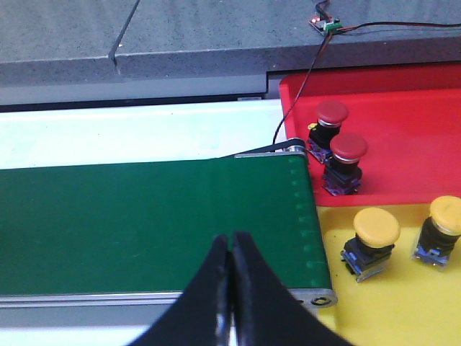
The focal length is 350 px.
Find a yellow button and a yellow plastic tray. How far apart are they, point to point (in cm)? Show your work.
Yellow button: at (377, 227), depth ≈ 30.1 cm
Yellow plastic tray: at (408, 304), depth ≈ 32.6 cm
Offset across the image ≈ 8.4 cm
Depth offset = 32.6 − 30.1 = 2.5 cm
Straight-line distance = √(offset across the image² + depth offset²) = √(8.4² + 2.5²) = 8.8 cm
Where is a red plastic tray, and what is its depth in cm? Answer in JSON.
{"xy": [404, 107], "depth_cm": 51.4}
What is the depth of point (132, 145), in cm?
51.8
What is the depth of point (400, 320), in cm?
31.7
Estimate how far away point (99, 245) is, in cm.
32.8
